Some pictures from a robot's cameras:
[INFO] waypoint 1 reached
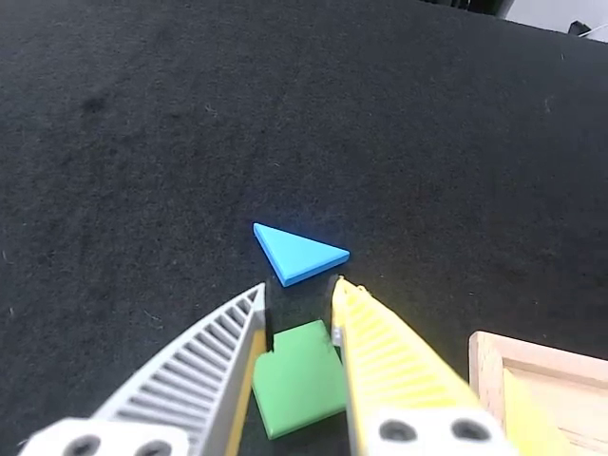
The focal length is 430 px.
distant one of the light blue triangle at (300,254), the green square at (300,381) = The light blue triangle
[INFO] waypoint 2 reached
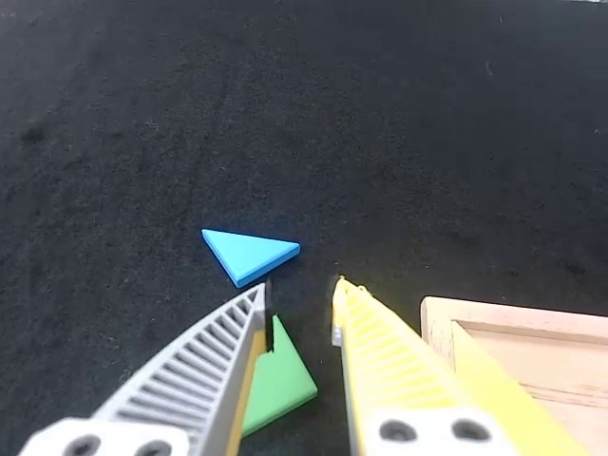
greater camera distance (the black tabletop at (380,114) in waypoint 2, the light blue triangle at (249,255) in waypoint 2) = The black tabletop
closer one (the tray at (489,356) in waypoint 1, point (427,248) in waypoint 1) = The tray at (489,356) in waypoint 1
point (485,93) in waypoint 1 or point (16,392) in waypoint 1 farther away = Point (485,93) in waypoint 1
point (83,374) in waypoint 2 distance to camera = 15.1 centimeters
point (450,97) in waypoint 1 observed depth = 25.0 centimeters
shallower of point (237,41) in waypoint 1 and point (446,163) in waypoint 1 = Point (446,163) in waypoint 1
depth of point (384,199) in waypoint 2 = 19.8 centimeters
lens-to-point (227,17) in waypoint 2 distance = 28.6 centimeters
